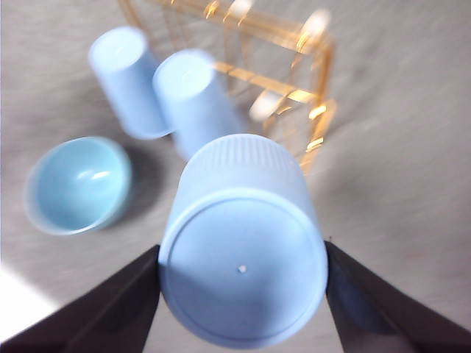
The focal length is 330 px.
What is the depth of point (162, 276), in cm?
10.7
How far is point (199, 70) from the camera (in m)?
0.316
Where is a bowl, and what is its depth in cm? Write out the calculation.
Position in the image: (77, 184)
Edges: (26, 186), (131, 186)
Size in the image = 131 - 26 = 105 px
Physical size ~ 12.7 cm
Distance = focal length * physical size / size in the image = 330 * 12.7 / 105 = 39.9 cm
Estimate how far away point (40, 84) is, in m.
0.533
